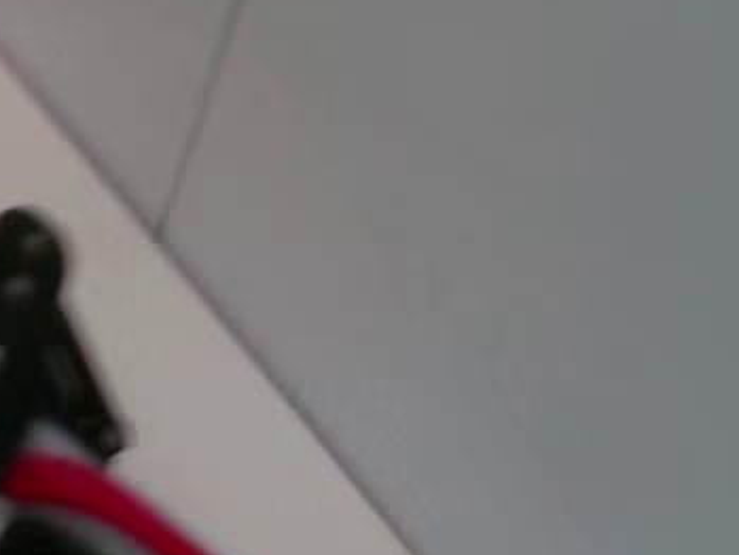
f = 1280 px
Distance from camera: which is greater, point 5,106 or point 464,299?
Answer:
Of the pair point 5,106 and point 464,299, the one farther out is point 5,106.
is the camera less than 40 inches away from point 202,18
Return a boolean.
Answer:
True
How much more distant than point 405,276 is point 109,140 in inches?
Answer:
Subtracting the depth of point 405,276 from that of point 109,140 gives 6.1 inches.
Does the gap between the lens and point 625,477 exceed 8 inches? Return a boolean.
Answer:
True
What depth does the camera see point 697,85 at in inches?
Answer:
The depth at point 697,85 is 16.0 inches.
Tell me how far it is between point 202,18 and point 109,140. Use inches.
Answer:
The segment joining point 202,18 and point 109,140 has a length of 4.2 inches.
